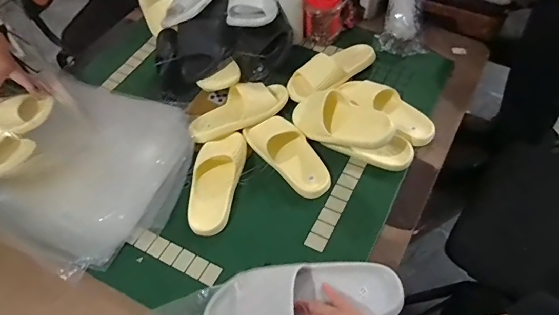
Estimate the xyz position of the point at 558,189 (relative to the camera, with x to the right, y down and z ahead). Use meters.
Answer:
(0.799, 0.090, 1.025)

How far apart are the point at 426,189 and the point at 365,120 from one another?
0.20 m

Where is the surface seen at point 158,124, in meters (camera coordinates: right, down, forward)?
(-0.255, -0.069, 0.818)

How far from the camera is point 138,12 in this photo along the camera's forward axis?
3.973 feet

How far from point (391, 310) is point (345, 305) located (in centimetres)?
6.9

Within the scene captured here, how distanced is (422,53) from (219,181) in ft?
2.20

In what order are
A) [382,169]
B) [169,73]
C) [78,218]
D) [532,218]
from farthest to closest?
1. [532,218]
2. [169,73]
3. [382,169]
4. [78,218]

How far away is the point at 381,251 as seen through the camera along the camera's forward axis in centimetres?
71.2

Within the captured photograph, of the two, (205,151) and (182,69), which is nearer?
(205,151)

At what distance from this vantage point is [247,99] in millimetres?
865

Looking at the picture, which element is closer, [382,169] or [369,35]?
[382,169]

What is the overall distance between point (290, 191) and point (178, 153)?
0.820ft

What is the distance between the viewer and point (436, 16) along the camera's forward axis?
1.09 m

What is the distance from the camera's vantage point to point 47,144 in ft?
2.55

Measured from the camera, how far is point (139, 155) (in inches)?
30.94

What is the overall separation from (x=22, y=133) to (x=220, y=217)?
421 mm

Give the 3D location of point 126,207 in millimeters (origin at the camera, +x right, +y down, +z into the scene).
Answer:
(-301, 99, 758)

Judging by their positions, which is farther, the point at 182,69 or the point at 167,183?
the point at 182,69

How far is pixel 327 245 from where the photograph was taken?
0.71 m

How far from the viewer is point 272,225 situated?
2.480ft

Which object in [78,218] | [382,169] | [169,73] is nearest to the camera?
[78,218]

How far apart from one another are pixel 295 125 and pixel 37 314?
626mm

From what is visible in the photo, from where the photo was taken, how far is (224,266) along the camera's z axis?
708 mm
